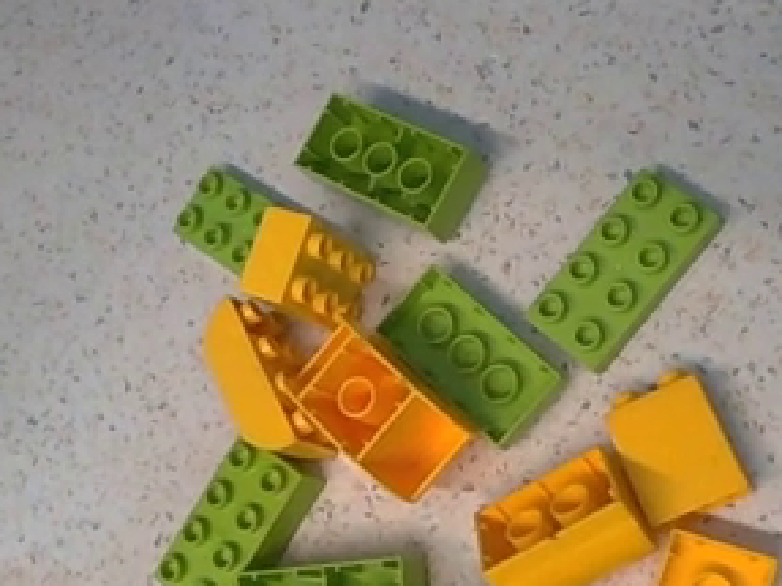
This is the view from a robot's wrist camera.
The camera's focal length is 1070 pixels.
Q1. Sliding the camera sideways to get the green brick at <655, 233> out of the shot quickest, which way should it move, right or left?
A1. left

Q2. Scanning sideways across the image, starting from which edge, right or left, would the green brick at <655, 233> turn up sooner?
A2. right

